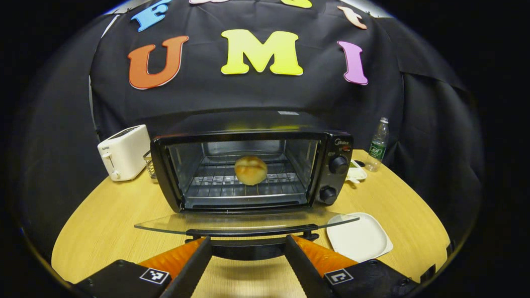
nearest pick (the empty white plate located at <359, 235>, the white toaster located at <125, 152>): empty white plate
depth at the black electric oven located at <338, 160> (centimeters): 22.5
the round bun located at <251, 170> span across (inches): 2.4
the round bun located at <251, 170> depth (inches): 11.6
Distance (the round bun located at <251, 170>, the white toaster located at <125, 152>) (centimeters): 38.9
